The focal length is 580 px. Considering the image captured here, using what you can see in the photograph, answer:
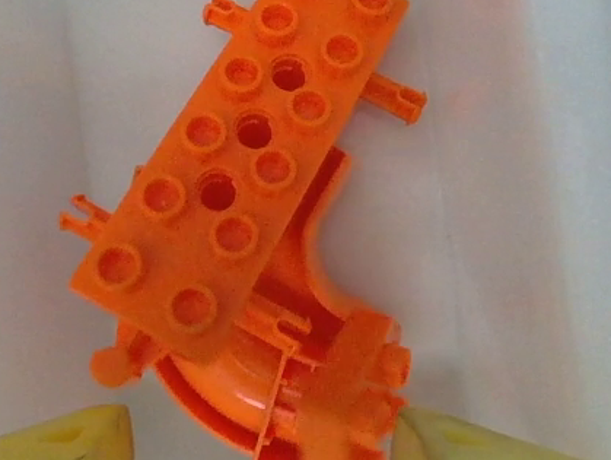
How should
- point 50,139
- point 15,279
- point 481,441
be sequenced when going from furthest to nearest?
point 50,139 > point 15,279 > point 481,441

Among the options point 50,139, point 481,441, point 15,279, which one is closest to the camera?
point 481,441

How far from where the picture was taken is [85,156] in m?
0.161

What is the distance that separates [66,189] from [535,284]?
128 millimetres

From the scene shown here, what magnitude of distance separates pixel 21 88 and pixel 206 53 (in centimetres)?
5.0

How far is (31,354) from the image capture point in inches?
4.80

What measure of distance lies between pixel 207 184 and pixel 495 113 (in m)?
0.084

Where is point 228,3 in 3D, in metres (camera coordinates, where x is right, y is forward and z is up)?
(-0.019, 0.141, 0.056)

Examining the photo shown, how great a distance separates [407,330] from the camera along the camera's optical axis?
0.522 ft

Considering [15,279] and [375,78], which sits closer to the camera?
[15,279]

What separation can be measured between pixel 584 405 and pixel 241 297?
4.16 inches

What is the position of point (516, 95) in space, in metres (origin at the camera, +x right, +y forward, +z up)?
(0.055, 0.156, 0.035)

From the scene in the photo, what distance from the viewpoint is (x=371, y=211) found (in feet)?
0.516

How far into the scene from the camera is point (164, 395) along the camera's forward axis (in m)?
0.166

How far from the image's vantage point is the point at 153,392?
0.166 metres

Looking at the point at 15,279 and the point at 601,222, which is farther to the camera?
the point at 601,222

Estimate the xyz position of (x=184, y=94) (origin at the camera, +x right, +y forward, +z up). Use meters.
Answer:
(-0.034, 0.158, 0.038)

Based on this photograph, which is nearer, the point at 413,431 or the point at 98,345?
the point at 413,431

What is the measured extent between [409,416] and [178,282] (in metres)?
0.048

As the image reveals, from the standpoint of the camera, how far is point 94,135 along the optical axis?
0.526 ft

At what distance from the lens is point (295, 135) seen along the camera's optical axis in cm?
12.1

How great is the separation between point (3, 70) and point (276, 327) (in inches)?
3.33

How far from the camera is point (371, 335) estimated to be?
13.0 cm
